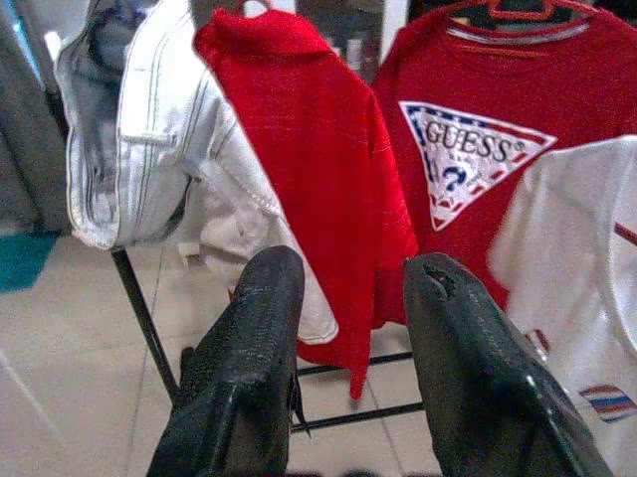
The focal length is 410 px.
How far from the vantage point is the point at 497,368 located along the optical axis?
0.198 feet

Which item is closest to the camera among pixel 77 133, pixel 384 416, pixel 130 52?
pixel 130 52

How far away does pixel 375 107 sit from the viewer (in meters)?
0.46

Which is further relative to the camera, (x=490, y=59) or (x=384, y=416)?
(x=384, y=416)

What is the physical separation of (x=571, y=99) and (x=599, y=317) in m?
0.35

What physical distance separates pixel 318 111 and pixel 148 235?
0.27 m

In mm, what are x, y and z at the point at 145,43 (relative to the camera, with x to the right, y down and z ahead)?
(-181, -200, 416)

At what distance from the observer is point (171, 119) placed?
16.88 inches

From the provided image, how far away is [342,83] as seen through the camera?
0.46 m

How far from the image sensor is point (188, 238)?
609 millimetres

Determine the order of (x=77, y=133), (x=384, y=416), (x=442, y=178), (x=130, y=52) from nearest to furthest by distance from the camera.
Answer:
1. (x=130, y=52)
2. (x=77, y=133)
3. (x=442, y=178)
4. (x=384, y=416)

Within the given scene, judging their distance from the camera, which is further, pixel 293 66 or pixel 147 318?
pixel 147 318

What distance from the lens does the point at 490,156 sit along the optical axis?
660 mm

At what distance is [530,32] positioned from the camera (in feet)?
1.81

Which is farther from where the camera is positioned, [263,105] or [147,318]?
[147,318]

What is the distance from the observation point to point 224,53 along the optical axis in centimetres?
53.4

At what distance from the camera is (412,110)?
0.69 metres

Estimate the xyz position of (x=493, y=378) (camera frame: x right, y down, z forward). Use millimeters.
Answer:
(25, 21, 60)

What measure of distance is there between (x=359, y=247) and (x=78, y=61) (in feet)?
1.42

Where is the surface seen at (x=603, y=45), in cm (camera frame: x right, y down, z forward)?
(35.8, -24.7, 52.1)

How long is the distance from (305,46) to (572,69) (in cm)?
36.6

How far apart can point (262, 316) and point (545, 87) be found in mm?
644
